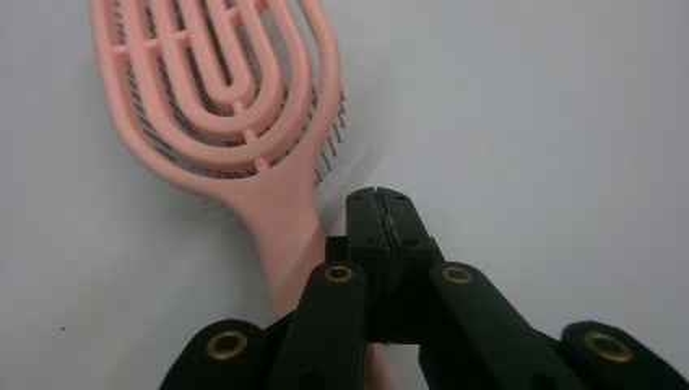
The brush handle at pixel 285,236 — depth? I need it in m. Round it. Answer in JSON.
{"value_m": 0.09}

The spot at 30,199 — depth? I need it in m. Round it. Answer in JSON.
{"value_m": 0.13}

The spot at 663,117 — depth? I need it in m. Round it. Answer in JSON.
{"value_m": 0.15}

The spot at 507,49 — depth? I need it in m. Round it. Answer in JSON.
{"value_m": 0.16}

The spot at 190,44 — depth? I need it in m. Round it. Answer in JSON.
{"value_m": 0.09}

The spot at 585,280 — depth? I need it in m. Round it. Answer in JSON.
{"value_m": 0.12}

